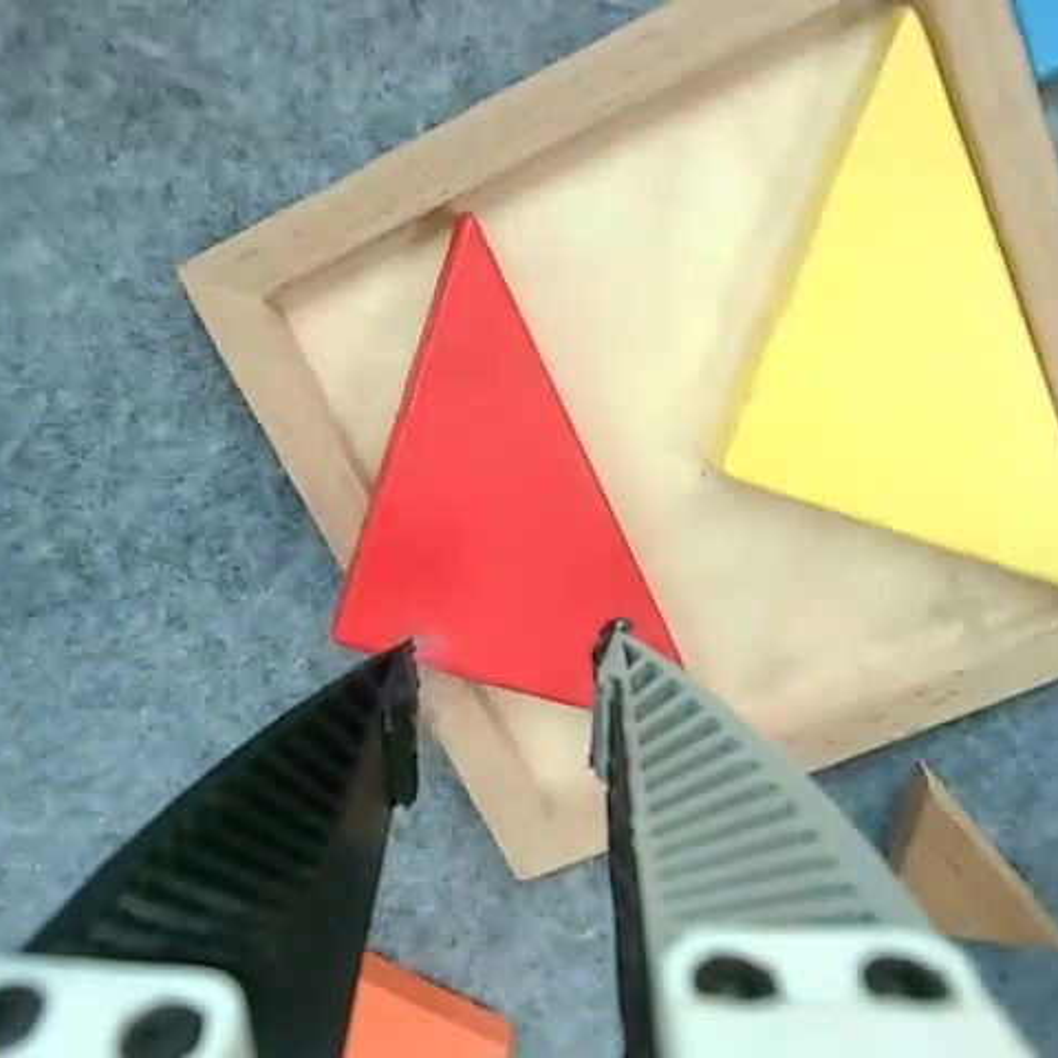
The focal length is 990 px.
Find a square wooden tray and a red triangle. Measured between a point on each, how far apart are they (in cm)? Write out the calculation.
Square wooden tray: at (638, 181), depth ≈ 15.1 cm
Red triangle: at (492, 556), depth ≈ 15.9 cm
Difference across the image ≈ 6.1 cm
Depth difference = 15.9 - 15.1 = 0.8 cm
Total distance = sqrt(difference across the image^2 + depth difference^2) = sqrt(6.1^2 + 0.8^2) = 6.2 cm
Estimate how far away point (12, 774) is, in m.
0.189
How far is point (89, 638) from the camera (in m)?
0.180
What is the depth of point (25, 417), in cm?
16.8
